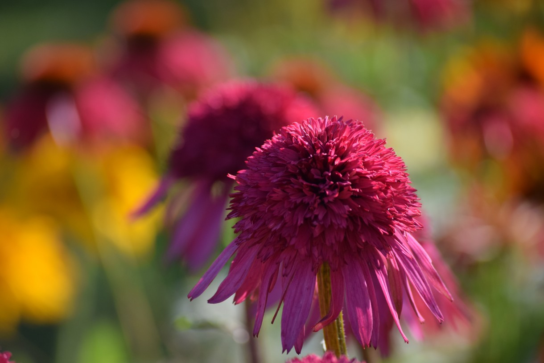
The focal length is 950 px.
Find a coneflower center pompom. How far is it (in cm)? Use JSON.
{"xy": [330, 228], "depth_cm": 28.8}
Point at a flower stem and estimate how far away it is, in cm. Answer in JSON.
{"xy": [324, 303], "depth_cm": 29.4}
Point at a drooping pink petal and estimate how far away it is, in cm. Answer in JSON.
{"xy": [297, 304], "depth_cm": 28.4}
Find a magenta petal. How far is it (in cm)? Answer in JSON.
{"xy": [357, 300], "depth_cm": 28.6}
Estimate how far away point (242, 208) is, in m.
0.298
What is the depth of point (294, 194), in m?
0.291
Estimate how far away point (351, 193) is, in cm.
29.1
